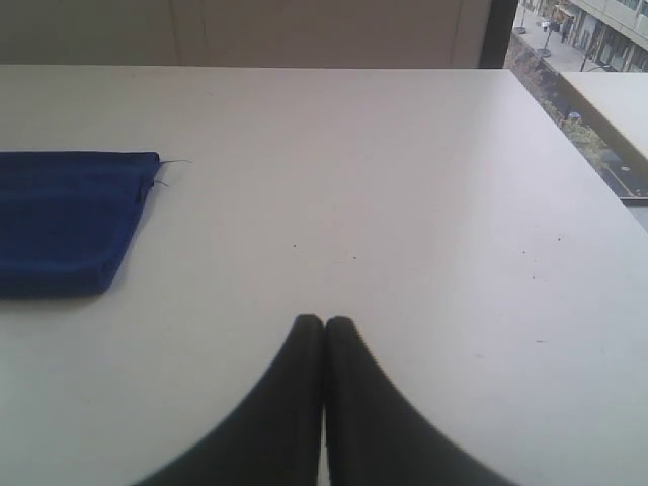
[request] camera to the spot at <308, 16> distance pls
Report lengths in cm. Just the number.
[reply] 98.6
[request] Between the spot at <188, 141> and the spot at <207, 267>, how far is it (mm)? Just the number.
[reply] 200
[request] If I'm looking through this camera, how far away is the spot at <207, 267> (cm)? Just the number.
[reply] 36.6
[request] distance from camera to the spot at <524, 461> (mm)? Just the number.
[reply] 255
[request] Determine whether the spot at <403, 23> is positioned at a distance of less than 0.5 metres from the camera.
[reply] Nope.
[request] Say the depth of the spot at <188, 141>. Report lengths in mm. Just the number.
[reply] 519
